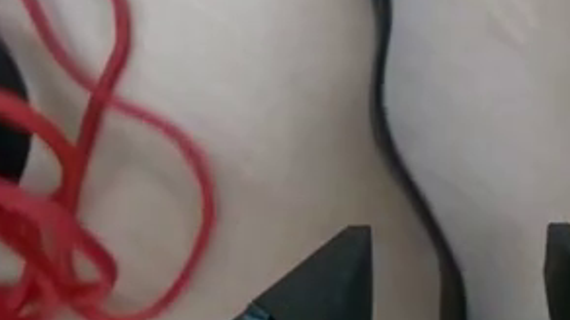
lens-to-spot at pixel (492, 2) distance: 11.6 centimeters
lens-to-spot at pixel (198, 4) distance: 12.0 centimeters
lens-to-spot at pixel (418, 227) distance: 11.6 centimeters
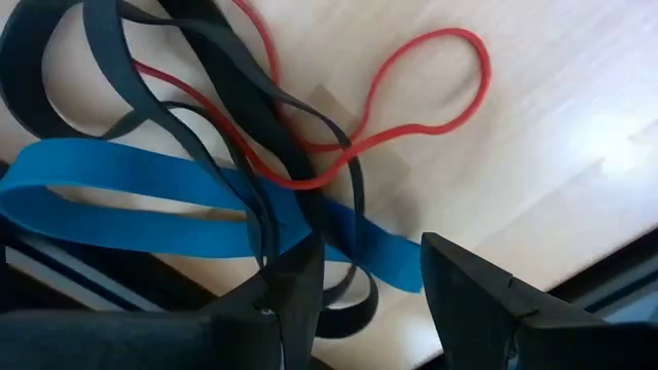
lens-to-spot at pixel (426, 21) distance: 10.5 centimeters
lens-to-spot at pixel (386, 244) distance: 12.7 centimeters
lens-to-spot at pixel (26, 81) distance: 11.9 centimeters
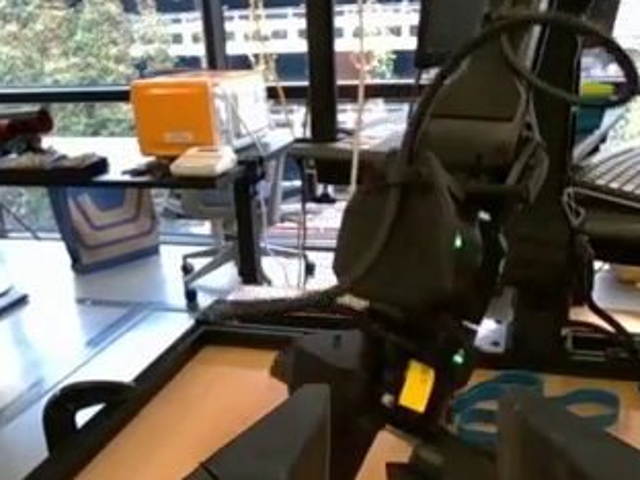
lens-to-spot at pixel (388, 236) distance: 32.3 centimeters
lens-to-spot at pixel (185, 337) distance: 72.5 centimeters
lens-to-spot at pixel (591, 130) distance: 110.9 centimeters
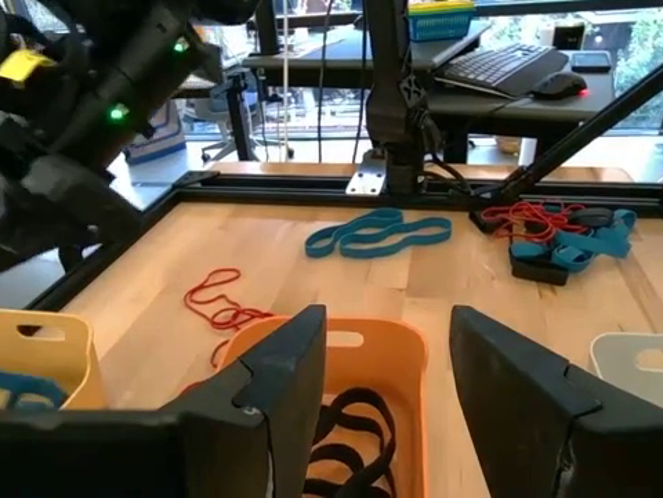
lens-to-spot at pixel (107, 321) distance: 48.6 centimeters
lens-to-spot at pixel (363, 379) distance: 35.5 centimeters
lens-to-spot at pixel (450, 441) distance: 32.8 centimeters
